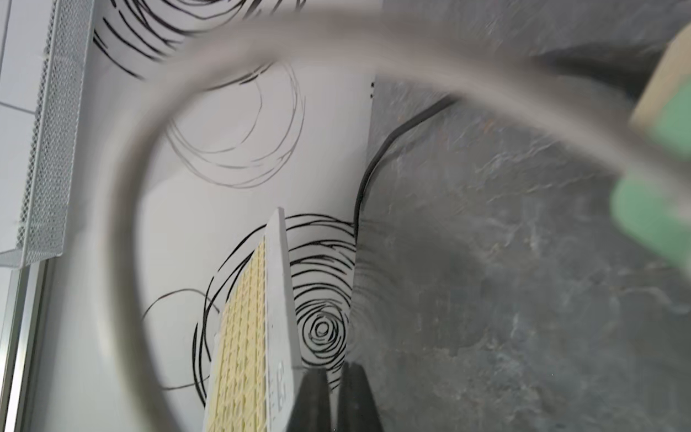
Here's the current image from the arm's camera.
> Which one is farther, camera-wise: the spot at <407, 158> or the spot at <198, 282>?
the spot at <198, 282>
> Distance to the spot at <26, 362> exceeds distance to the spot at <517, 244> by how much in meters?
0.245m
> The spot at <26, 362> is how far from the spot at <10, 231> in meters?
0.145m
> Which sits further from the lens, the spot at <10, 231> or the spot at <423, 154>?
the spot at <10, 231>
